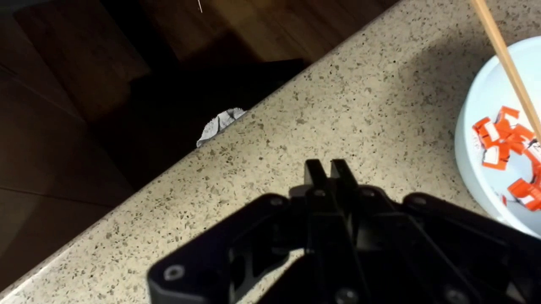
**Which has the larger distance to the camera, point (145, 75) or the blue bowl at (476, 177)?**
Point (145, 75)

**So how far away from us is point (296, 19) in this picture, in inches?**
51.3 in

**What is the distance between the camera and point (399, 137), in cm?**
32.0 cm

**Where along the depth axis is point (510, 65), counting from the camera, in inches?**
9.8 in

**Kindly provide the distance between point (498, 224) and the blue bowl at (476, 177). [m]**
0.145 m

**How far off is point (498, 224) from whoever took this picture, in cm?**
10.6 cm

